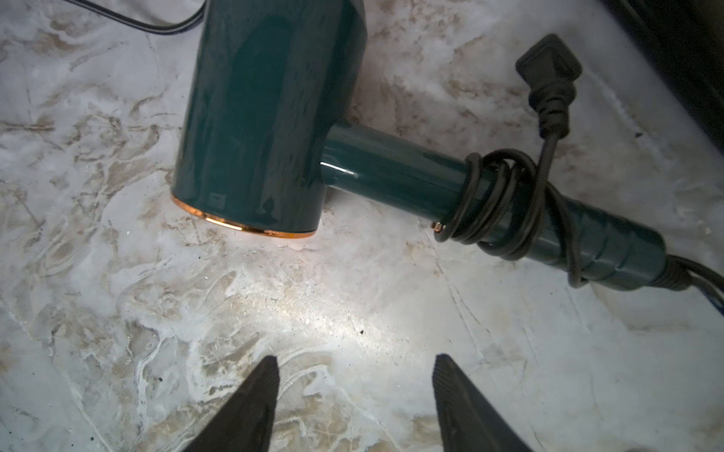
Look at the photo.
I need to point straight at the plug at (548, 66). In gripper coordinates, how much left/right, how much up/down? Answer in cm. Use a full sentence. In the gripper's frame, pointing the fingers straight at the plug at (548, 66) calls for a shift of 9.1 centimeters to the right and 9.7 centimeters up.
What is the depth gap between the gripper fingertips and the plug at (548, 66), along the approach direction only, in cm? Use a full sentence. In the gripper's forward direction, the gap from the tips to the plug at (548, 66) measures 7.9 centimeters.
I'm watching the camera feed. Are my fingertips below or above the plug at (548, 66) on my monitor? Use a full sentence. The fingertips appear below the plug at (548, 66) in the frame.
